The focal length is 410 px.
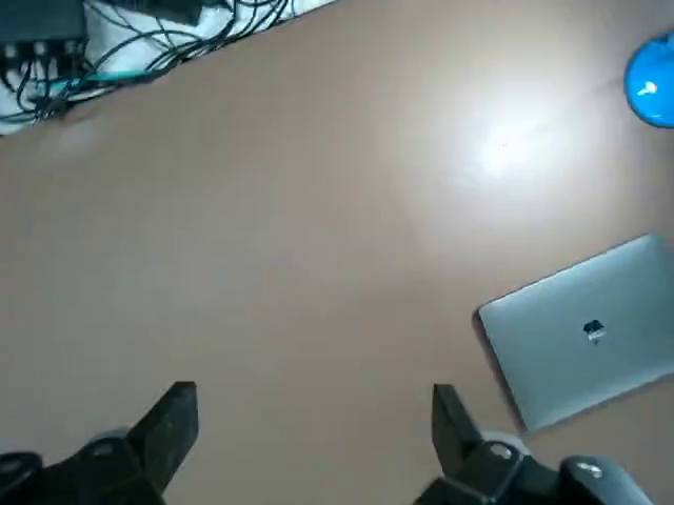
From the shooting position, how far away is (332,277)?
24.36 inches

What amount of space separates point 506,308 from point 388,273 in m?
0.19

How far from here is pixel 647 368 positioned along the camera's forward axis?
2.026ft

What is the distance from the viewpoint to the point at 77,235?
613 millimetres

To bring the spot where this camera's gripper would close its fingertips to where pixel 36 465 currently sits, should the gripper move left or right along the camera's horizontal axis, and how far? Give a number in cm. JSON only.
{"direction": "left", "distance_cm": 6.3}

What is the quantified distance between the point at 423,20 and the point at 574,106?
26.4cm

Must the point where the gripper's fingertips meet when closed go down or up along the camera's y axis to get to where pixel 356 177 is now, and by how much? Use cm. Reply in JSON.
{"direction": "up", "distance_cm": 17.3}

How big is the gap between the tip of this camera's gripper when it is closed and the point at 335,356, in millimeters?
474

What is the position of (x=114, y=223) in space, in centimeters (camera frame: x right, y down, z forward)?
(-33.9, -5.3, 61.4)

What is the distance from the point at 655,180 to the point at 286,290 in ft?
1.93

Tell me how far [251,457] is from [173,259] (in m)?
0.32

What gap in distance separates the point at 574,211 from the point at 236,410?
0.60m

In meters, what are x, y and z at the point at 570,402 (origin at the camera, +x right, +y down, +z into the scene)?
(0.353, 0.220, 0.618)

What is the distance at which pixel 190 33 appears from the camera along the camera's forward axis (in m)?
0.60

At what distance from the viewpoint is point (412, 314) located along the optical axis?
62.1cm

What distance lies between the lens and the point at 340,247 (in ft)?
2.03

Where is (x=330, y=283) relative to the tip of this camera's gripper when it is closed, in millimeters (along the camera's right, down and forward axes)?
(-5, -13, 463)

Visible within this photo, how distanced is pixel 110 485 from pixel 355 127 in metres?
0.59

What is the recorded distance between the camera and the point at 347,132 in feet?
2.02

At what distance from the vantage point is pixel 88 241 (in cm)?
61.3

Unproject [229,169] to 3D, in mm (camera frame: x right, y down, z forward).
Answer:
(-165, -133, 614)

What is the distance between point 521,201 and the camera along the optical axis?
2.035 ft
